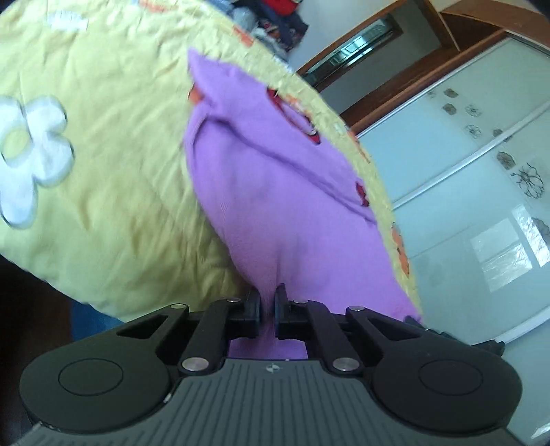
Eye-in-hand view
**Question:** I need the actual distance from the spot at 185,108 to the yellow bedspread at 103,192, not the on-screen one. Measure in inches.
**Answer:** 6.3 inches

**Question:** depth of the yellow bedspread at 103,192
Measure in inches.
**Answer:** 5.8 inches

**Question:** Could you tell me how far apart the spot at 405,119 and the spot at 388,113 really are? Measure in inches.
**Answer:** 7.2 inches

